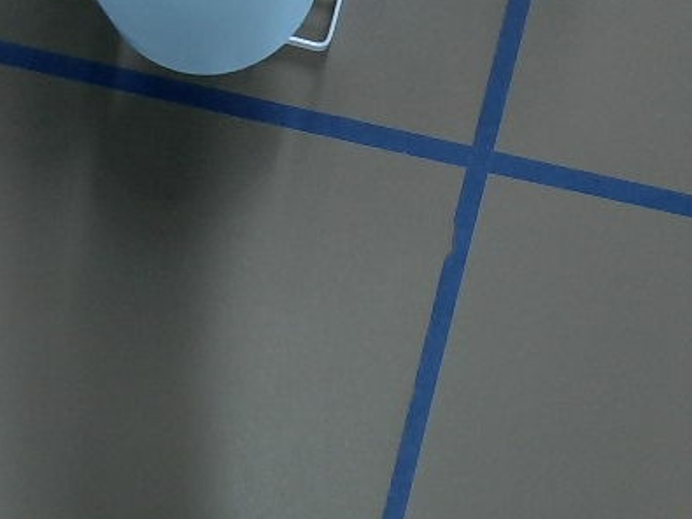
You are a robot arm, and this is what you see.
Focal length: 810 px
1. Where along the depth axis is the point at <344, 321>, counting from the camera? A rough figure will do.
14in
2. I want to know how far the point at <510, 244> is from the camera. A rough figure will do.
14in
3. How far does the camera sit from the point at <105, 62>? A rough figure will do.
14in
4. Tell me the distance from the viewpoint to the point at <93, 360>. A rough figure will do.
14in
